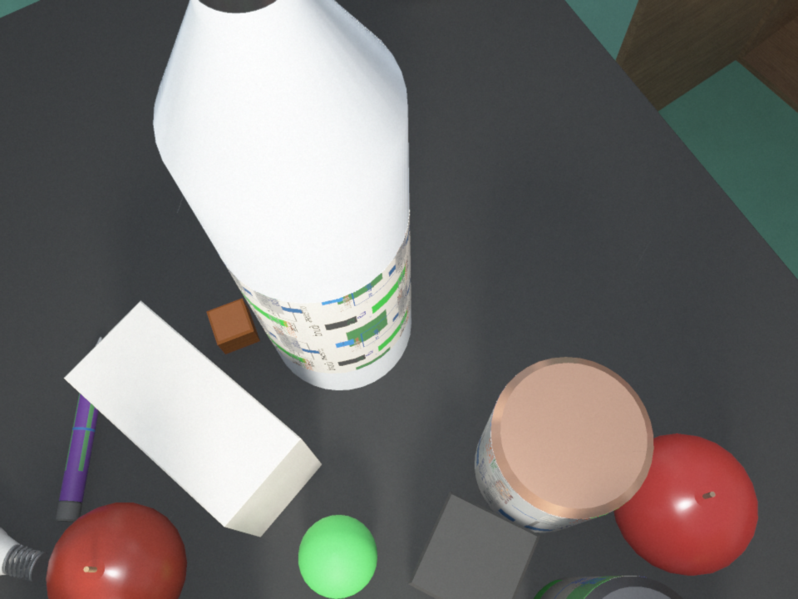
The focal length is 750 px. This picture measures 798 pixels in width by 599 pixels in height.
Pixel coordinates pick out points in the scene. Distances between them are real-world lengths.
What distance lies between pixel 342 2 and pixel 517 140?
17.4cm

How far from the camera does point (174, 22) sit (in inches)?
22.21

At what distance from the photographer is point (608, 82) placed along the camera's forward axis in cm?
53.8

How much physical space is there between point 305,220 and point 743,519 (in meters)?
0.27

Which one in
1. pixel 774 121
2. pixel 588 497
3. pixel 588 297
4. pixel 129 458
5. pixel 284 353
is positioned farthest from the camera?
pixel 774 121

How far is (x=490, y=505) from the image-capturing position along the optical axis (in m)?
0.43

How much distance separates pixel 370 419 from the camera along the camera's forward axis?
457mm

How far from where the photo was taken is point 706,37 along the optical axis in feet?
4.07

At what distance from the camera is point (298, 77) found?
0.711 ft

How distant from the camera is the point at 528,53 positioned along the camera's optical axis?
1.797 feet

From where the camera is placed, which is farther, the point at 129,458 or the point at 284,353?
the point at 129,458

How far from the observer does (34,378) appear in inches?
18.51

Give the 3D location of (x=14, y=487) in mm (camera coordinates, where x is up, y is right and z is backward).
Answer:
(-111, -228, -447)

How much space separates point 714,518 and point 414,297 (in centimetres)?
21.4

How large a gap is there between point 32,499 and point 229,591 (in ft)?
0.43

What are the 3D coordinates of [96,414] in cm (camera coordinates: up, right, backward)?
(-6.9, -18.2, -45.4)

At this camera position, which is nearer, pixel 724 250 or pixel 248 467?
pixel 248 467
